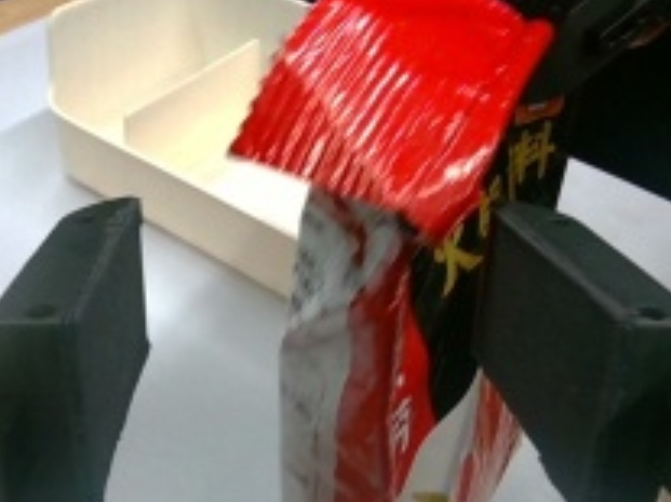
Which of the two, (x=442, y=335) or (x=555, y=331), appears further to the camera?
(x=442, y=335)

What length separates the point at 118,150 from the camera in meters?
0.35

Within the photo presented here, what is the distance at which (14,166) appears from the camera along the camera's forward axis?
40.3 centimetres

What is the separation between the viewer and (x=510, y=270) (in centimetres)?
10.0

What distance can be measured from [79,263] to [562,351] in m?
0.06

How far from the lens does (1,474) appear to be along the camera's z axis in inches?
2.32

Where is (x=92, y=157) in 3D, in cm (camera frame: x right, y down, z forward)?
(-13.1, -5.0, 37.0)

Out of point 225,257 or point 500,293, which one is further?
point 225,257

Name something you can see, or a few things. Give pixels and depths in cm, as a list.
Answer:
- packet (397, 429): 14.9 cm

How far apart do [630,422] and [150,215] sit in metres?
0.33

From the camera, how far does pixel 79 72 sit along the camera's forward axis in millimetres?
386

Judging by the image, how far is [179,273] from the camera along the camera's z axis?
366 millimetres

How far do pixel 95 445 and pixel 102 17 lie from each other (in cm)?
36.0

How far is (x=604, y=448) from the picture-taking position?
0.268 feet

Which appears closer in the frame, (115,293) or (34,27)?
(115,293)

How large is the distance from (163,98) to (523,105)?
24.2cm

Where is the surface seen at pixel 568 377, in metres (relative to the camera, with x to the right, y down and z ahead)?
(0.028, 0.015, 0.087)

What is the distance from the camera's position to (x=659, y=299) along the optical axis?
81mm
